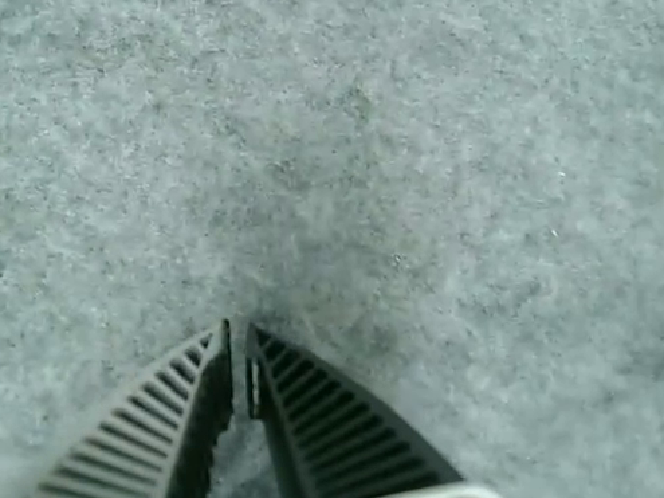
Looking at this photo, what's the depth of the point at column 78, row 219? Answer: ~5.6 in
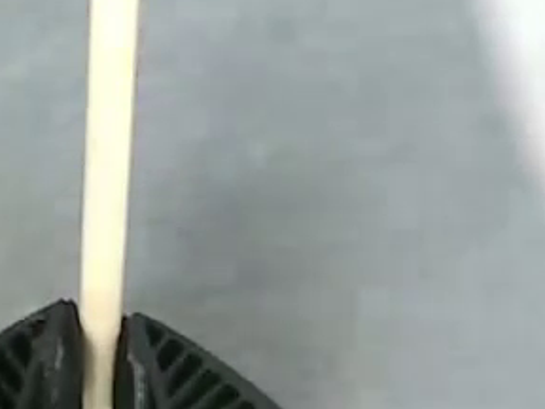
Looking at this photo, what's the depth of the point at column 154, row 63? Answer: ~10.5 in
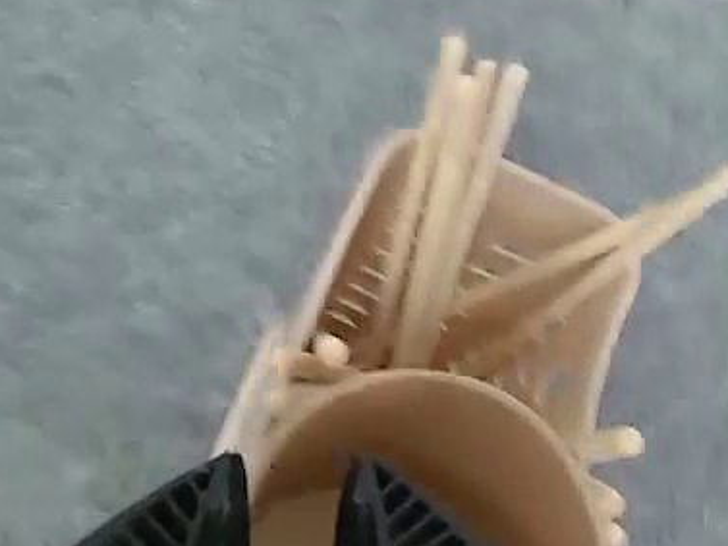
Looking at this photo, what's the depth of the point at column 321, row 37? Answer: ~16.5 in
